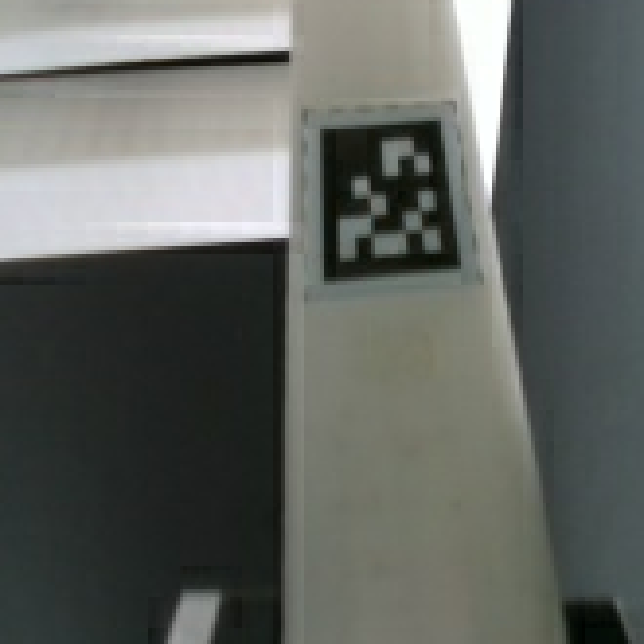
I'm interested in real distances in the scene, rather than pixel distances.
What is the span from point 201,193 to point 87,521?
0.155 m

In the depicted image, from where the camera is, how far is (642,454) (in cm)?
30.1

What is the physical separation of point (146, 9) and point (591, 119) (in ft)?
0.520

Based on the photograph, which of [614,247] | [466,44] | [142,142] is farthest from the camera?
[614,247]

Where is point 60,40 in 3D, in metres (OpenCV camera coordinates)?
(-0.077, -0.047, 0.189)

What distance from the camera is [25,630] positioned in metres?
0.352

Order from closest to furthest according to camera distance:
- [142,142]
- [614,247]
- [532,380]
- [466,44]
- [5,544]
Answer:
[466,44]
[142,142]
[614,247]
[532,380]
[5,544]

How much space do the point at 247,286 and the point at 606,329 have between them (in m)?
0.159

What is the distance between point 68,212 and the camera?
0.684 ft

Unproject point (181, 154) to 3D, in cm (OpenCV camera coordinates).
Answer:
(-4.5, -3.0, 20.2)

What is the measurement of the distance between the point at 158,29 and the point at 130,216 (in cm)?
3.9

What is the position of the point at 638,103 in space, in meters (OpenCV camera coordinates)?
(0.118, -0.046, 0.223)

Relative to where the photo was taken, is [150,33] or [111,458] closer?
[150,33]

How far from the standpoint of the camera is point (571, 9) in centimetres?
20.8

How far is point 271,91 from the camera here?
206 millimetres

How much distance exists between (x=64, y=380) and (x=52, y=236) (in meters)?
0.076

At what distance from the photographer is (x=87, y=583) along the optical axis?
33.6 centimetres

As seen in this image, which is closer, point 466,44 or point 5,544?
point 466,44

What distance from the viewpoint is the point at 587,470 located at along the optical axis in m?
0.305

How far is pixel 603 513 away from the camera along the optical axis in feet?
1.047

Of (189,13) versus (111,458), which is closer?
(189,13)

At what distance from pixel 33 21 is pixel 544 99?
0.559 feet

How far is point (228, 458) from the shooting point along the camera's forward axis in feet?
0.982
